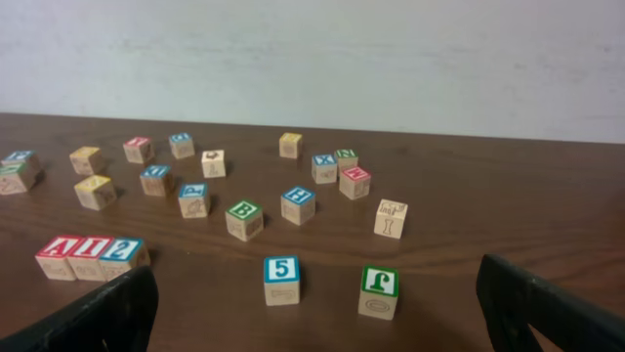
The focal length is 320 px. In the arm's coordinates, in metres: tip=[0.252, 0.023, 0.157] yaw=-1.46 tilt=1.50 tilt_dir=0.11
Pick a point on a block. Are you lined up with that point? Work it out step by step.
Block: at (381, 278)
Going straight down, the gripper lands: below the picture
Error right in the picture ≈ 0.061 m
Error up in the picture ≈ 0.127 m
Picture right, in the arm's axes = (cos(yaw), sin(yaw)) = (cos(-1.46), sin(-1.46)) = (0.111, -0.994)
Picture up, in the arm's axes = (-sin(yaw), cos(yaw)) = (0.994, 0.111)
Move = error right × picture right + error up × picture up = 0.061 × (0.111, -0.994) + 0.127 × (0.994, 0.111) = (0.133, -0.047) m
Target = tip + move = (0.252, 0.023) + (0.133, -0.047) = (0.385, -0.024) m
Length of the move = √(0.133² + (-0.047)²) = 0.141 m
Lined up (within 0.02 m)? 0.141 ≥ 0.02, so no
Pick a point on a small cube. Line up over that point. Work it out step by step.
Small cube: at (298, 198)
Going straight down, the gripper lands: below the picture
Error right in the picture ≈ -0.014 m
Error up in the picture ≈ 0.239 m
Picture right, in the arm's axes = (cos(yaw), sin(yaw)) = (cos(-1.46), sin(-1.46)) = (0.111, -0.994)
Picture up, in the arm's axes = (-sin(yaw), cos(yaw)) = (0.994, 0.111)
Move = error right × picture right + error up × picture up = -0.014 × (0.111, -0.994) + 0.239 × (0.994, 0.111) = (0.236, 0.040) m
Target = tip + move = (0.252, 0.023) + (0.236, 0.040) = (0.488, 0.063) m
Length of the move = √(0.236² + 0.040²) = 0.239 m
Lined up to begin with (within 0.02 m)? 0.239 ≥ 0.02, so no
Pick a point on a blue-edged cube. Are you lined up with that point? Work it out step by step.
Blue-edged cube: at (193, 199)
Going straight down, the gripper lands: below the picture
Error right in the picture ≈ -0.135 m
Error up in the picture ≈ 0.240 m
Picture right, in the arm's axes = (cos(yaw), sin(yaw)) = (cos(-1.46), sin(-1.46)) = (0.111, -0.994)
Picture up, in the arm's axes = (-sin(yaw), cos(yaw)) = (0.994, 0.111)
Move = error right × picture right + error up × picture up = -0.135 × (0.111, -0.994) + 0.240 × (0.994, 0.111) = (0.224, 0.161) m
Target = tip + move = (0.252, 0.023) + (0.224, 0.161) = (0.476, 0.184) m
Length of the move = √(0.224² + 0.161²) = 0.276 m
Lined up (within 0.02 m)? 0.276 ≥ 0.02, so no
